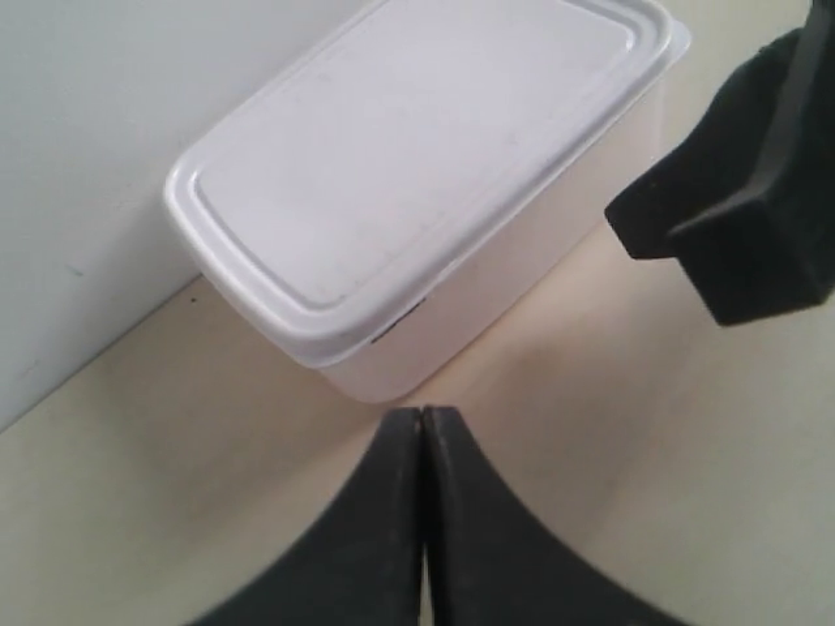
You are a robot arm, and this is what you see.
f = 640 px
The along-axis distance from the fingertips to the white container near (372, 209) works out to 11.2 cm.
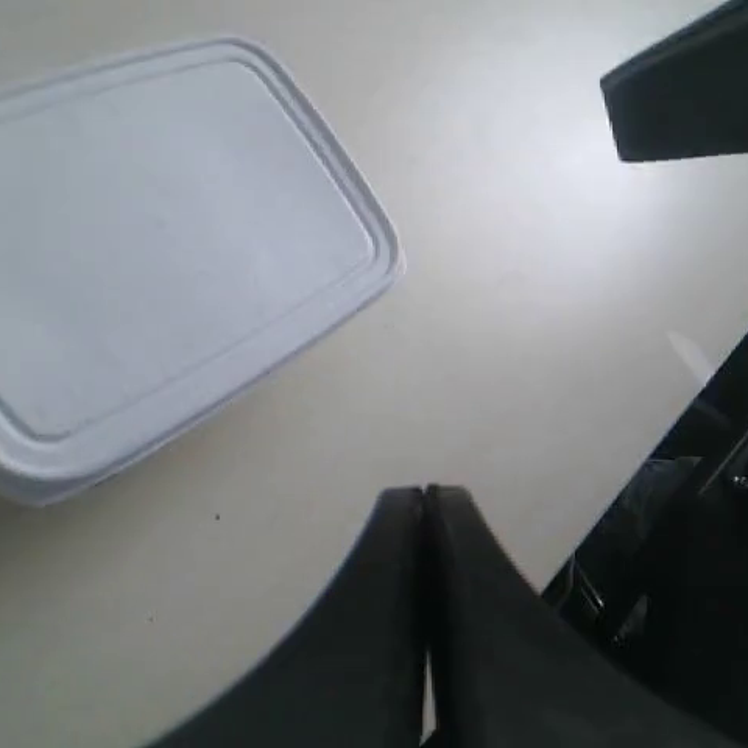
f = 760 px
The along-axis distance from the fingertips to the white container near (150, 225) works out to 18.1 cm.
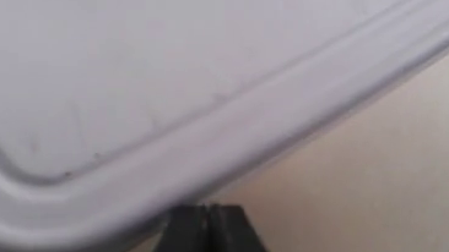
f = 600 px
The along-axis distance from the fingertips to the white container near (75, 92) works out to 2.4 cm.
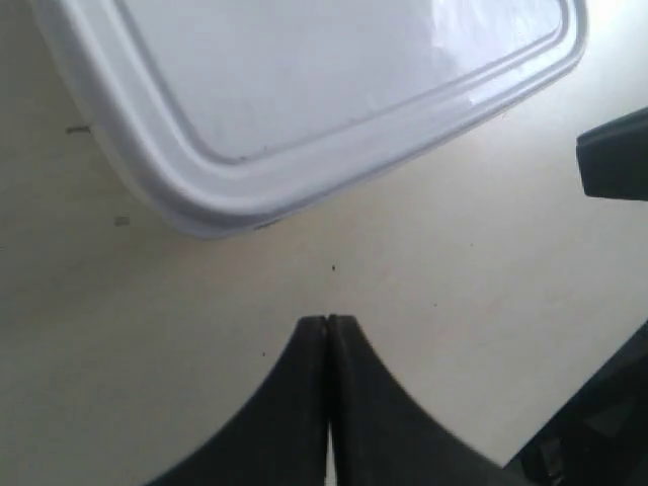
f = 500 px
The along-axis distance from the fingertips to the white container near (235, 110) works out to 3.3 cm.
